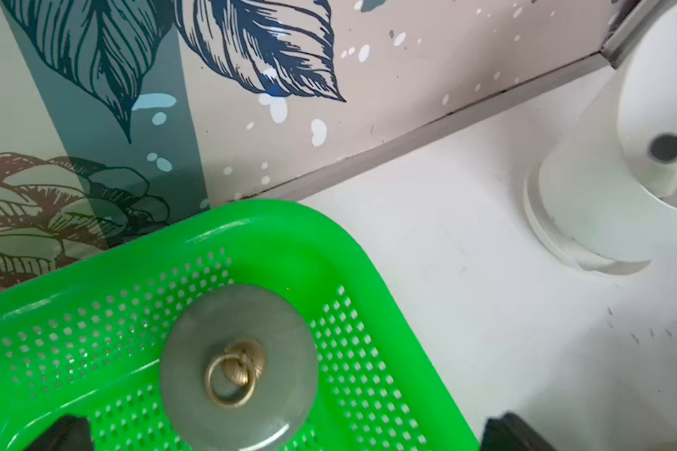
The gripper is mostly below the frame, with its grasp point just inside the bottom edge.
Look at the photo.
Q: how far are the fingertips from the tea canister at [239, 373]?
[A] 11.6 cm
[B] 22.3 cm
A
